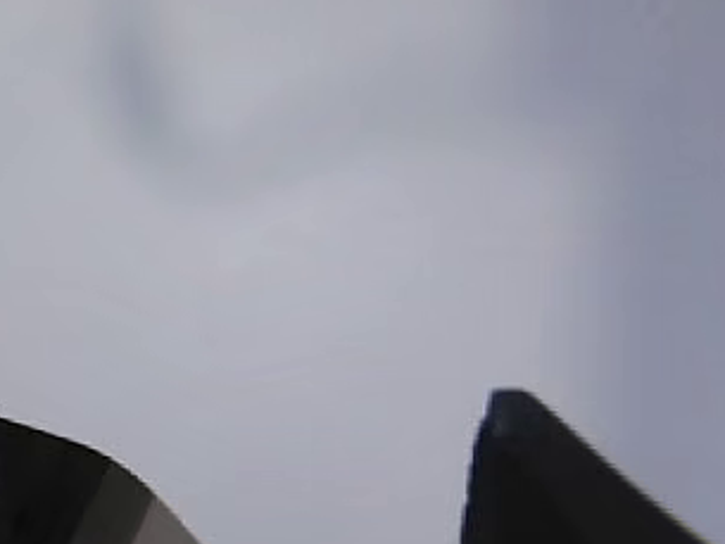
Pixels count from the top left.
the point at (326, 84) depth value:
27.6 cm.
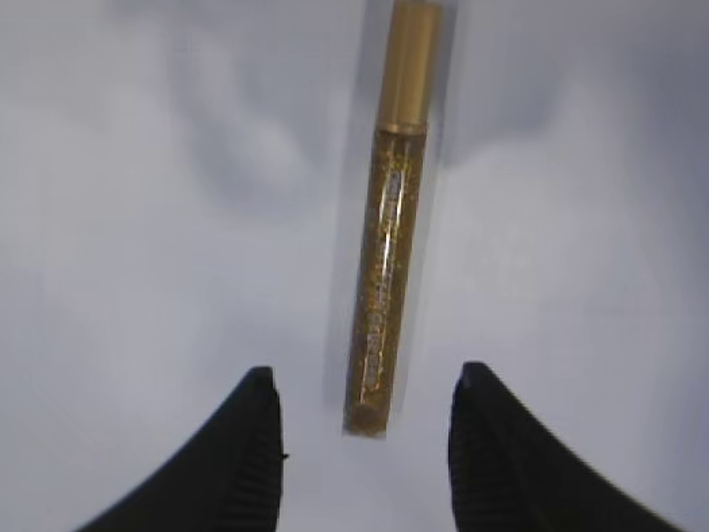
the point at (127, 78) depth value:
18.9 cm.
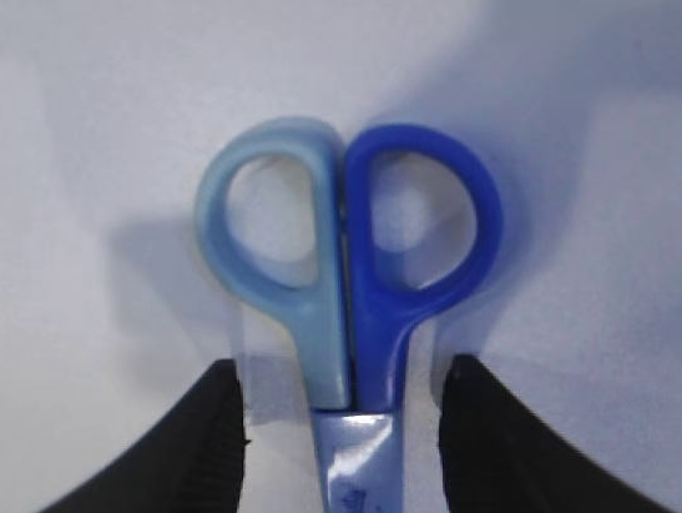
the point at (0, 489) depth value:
14.5 cm.
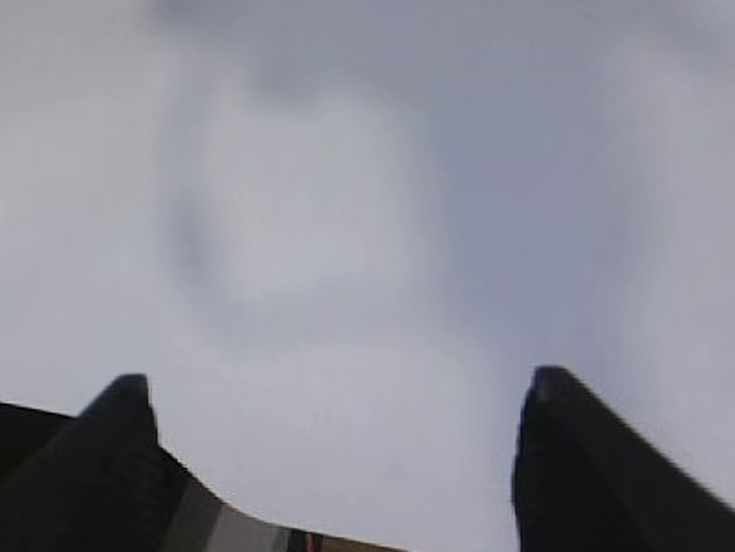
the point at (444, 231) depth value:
31.1 cm.
